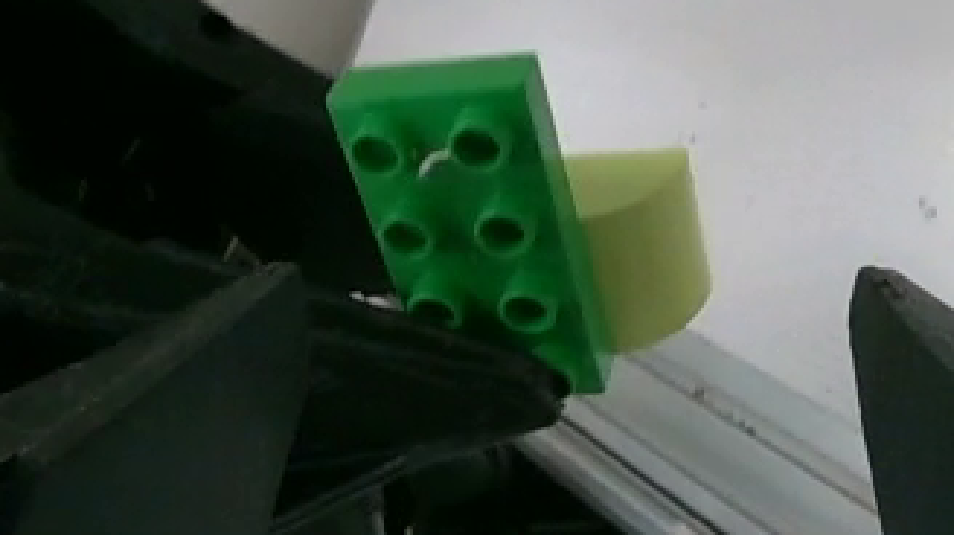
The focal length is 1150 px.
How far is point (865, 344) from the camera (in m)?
0.143
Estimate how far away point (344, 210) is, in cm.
22.3
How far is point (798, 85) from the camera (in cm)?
45.9
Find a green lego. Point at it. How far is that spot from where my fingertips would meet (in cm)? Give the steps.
Where the fingertips would meet: pixel (573, 298), depth ≈ 14.9 cm
Green lego: pixel (455, 152), depth ≈ 16.6 cm
Forward = object depth - fingertip depth = 16.6 - 14.9 = 1.7 cm
Right of the fingertips ≈ -1.8 cm
Down from the fingertips ≈ -1.9 cm
Total distance = sqrt(forward^2 + right^2 + down^2) = sqrt(1.7^2 + (-1.8)^2 + (-1.9)^2) = 3.1 cm
